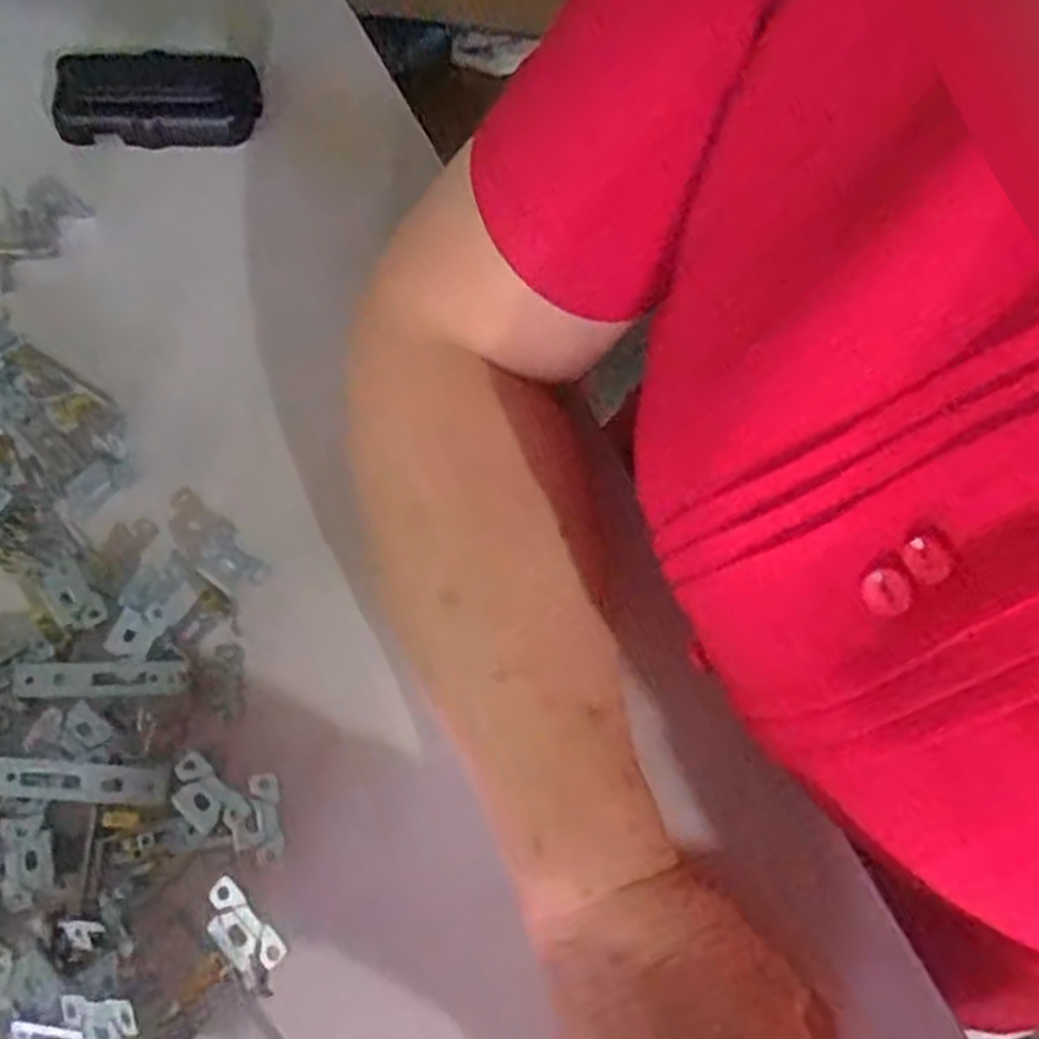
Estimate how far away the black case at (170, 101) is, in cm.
48.3
